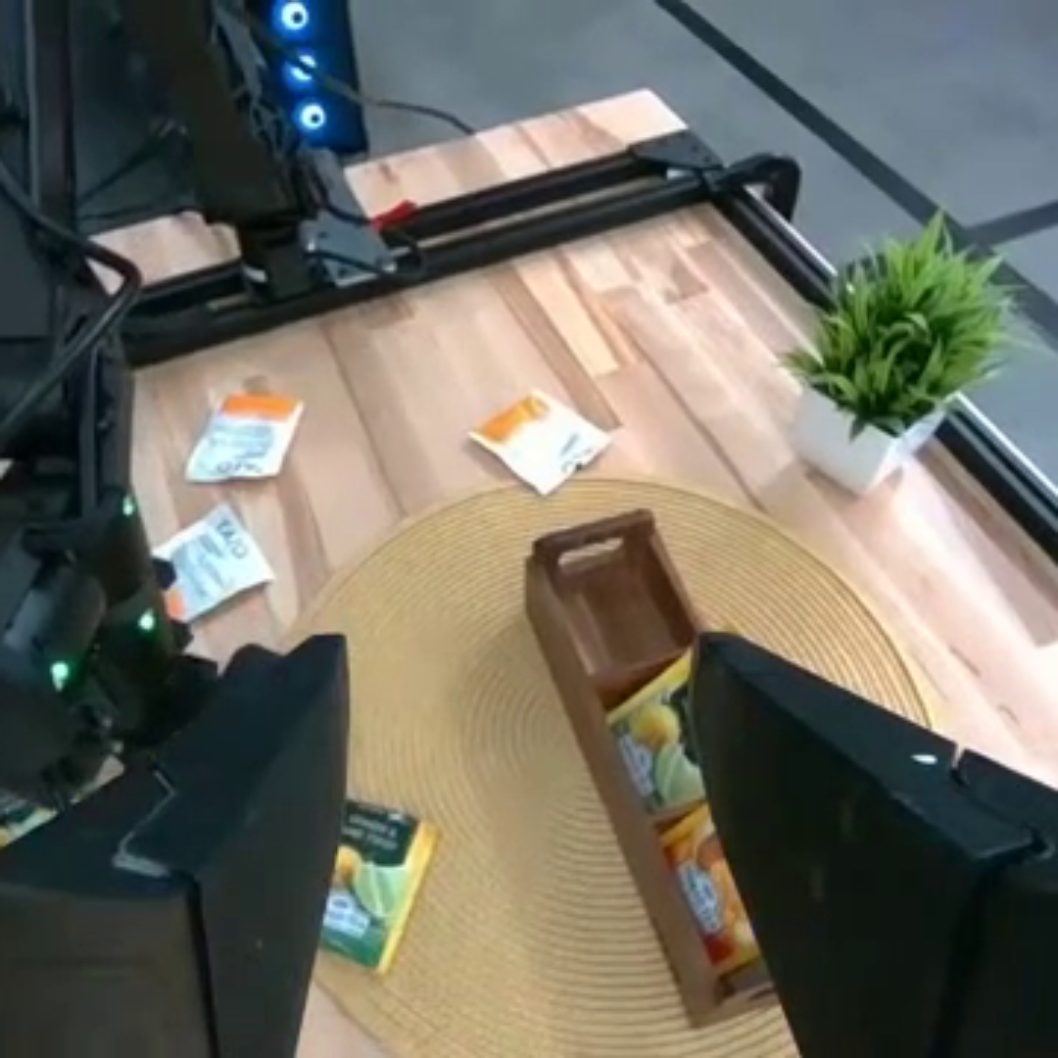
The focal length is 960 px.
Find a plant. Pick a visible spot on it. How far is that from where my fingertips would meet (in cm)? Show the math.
Where the fingertips would meet: pixel (541, 682), depth ~ 10.9 cm
Plant: pixel (912, 327), depth ~ 51.3 cm
Forward = object depth - fingertip depth = 51.3 - 10.9 = 40.4 cm
Right of the fingertips ~ 23.9 cm
Down from the fingertips ~ -12.1 cm
Distance = sqrt(forward**2 + right**2 + down**2) = sqrt(40.4**2 + 23.9**2 + (-12.1)**2) = 48.5 cm
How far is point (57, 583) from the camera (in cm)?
35.1
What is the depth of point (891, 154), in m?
2.272
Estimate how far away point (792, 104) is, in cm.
243.4
